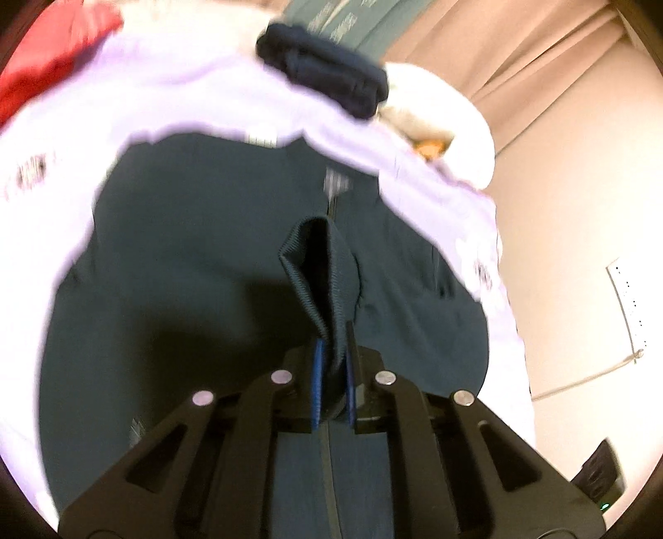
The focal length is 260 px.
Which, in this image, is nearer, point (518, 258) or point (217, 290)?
point (217, 290)

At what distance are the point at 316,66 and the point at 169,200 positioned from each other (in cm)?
38.2

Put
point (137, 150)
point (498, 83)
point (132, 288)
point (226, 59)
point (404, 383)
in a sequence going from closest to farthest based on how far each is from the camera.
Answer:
point (404, 383)
point (132, 288)
point (137, 150)
point (226, 59)
point (498, 83)

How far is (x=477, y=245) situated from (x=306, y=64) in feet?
2.086

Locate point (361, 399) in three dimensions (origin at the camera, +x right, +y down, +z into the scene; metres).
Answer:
(0.009, 0.043, 0.072)

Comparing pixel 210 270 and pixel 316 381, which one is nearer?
pixel 316 381

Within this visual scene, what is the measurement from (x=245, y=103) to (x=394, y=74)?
0.405 metres

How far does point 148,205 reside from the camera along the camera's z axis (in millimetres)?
187

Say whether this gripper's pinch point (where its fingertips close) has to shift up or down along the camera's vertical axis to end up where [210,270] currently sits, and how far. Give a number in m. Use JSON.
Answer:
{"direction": "up", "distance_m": 0.029}

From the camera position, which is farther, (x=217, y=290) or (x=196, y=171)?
(x=196, y=171)

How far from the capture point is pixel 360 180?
41.2 centimetres

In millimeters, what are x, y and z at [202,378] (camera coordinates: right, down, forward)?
(-100, 89, 166)

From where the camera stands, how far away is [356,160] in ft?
1.613

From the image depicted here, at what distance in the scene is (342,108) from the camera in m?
0.465

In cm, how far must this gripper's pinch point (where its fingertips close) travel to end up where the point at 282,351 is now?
10.3

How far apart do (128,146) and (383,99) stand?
464 millimetres

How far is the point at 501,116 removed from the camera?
3.242 ft

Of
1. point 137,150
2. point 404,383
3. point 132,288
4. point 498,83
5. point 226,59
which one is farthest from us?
point 498,83

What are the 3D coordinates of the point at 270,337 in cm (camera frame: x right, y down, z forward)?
(-5.3, 6.5, 21.4)

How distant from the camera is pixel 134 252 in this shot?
169mm

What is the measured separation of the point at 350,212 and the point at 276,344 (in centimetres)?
23.1

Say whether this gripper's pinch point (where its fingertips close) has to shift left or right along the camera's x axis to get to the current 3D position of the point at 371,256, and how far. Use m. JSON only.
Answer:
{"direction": "right", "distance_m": 0.055}

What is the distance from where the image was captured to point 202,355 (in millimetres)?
175

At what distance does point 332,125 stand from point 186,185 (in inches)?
13.58

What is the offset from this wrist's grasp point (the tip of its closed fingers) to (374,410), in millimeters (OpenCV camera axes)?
(14, 10, -62)

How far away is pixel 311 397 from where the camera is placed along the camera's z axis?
0.072 meters

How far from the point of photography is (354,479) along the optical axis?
0.174 m
